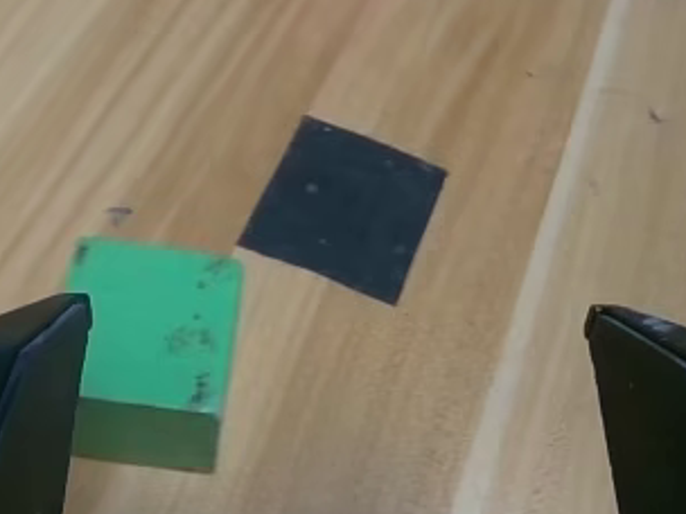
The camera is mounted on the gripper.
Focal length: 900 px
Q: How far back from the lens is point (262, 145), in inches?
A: About 10.8 in.
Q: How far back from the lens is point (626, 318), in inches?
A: About 4.6 in.
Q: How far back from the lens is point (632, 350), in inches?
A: About 4.4 in.
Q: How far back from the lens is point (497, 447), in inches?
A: About 9.0 in.
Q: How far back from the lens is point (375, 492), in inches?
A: About 8.6 in.
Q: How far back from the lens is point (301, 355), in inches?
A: About 9.3 in.
